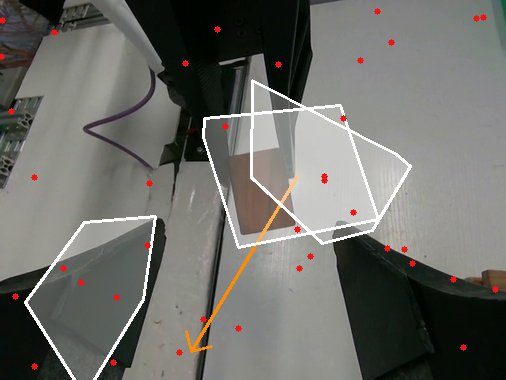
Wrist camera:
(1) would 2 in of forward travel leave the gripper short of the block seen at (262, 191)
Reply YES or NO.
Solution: NO
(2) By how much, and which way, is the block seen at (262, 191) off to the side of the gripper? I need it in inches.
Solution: 0.3 in right
